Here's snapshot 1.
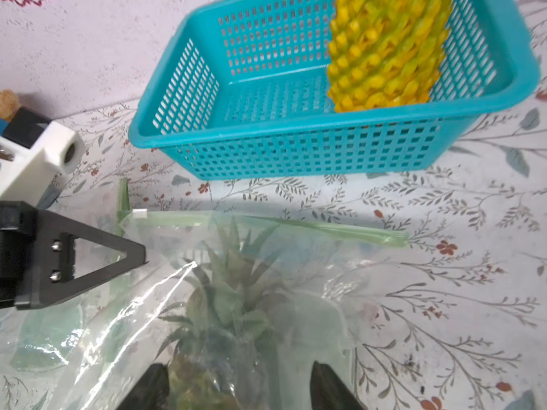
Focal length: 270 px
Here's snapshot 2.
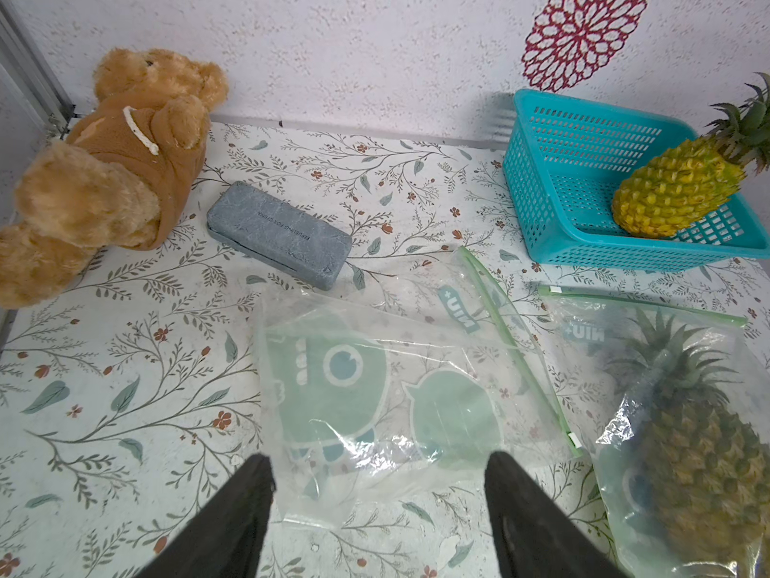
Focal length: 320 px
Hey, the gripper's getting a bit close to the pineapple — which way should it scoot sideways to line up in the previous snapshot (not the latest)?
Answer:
right
